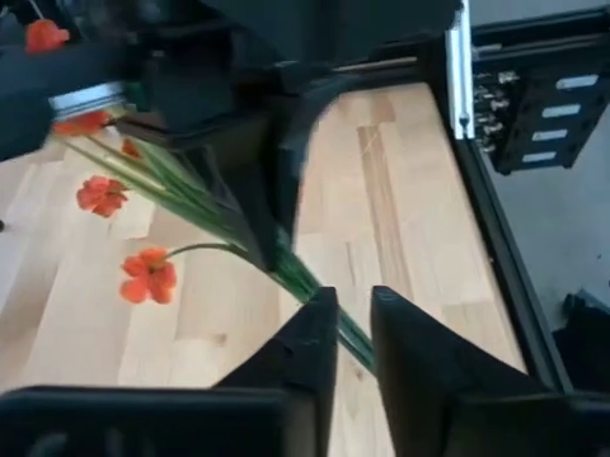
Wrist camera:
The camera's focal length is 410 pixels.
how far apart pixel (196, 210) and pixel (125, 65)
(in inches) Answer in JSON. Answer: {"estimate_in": 3.0}
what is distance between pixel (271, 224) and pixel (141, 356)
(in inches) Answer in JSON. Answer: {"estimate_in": 10.4}
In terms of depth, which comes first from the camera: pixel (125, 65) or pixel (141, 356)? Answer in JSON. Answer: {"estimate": "pixel (125, 65)"}
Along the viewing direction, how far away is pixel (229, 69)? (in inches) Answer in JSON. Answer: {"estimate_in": 4.7}
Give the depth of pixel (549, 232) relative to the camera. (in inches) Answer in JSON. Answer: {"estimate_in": 50.4}
